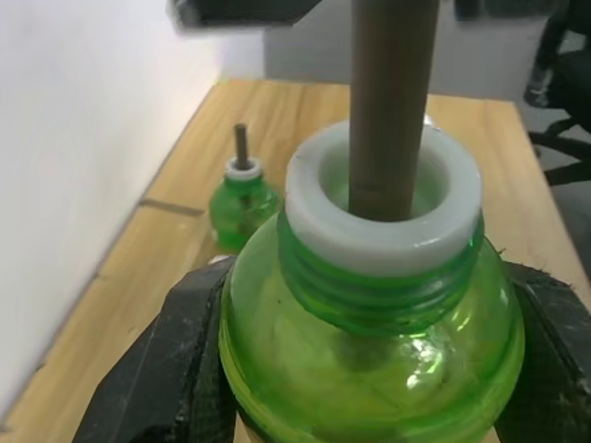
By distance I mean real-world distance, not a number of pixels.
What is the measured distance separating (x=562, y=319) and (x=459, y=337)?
0.01 metres

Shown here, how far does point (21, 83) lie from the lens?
0.930 feet

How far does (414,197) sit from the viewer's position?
63 mm

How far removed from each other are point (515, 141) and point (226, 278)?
1.368 feet

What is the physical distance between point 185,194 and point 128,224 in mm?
48

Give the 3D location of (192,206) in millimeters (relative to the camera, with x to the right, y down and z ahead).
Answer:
(-77, -11, 396)

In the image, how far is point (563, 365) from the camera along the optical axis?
2.43 inches

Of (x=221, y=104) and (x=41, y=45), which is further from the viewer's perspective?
(x=221, y=104)

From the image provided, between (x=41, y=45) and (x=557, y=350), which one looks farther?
(x=41, y=45)

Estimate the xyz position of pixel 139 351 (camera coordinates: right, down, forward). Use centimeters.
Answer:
(-2.0, 1.7, 6.8)

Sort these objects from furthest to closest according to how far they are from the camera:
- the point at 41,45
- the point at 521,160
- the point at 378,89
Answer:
the point at 521,160, the point at 41,45, the point at 378,89

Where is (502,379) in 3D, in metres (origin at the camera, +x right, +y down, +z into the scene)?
(0.026, 0.020, 0.065)

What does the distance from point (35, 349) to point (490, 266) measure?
0.30 metres

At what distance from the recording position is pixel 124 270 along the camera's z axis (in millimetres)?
349

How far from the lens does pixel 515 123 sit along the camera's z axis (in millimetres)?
461

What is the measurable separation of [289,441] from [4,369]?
10.57 inches

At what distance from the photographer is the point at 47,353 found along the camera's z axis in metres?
0.32

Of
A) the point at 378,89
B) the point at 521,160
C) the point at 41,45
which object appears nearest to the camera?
the point at 378,89

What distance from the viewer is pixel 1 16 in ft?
0.88

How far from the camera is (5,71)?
10.70 inches

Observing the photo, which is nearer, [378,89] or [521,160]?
[378,89]

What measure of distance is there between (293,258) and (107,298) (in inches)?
11.62

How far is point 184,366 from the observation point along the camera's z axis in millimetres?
63
